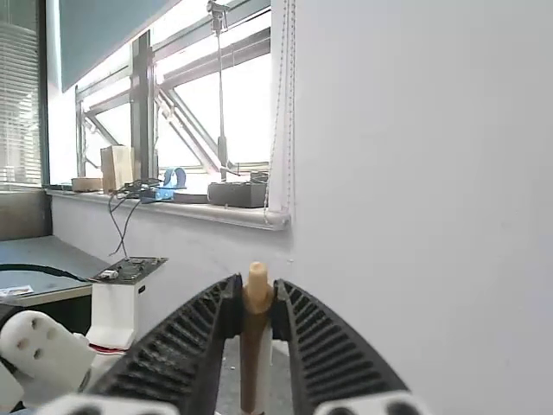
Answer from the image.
Estimate the camera's range to the spot at pixel (435, 342). Report lengths in m. Digits only. -> 0.501
What distance is the spot at pixel (329, 344) from the camera at, in m? Digits only. -> 0.094
How far from the camera would you say the spot at pixel (176, 159) is, in m? Digits only. -> 1.245
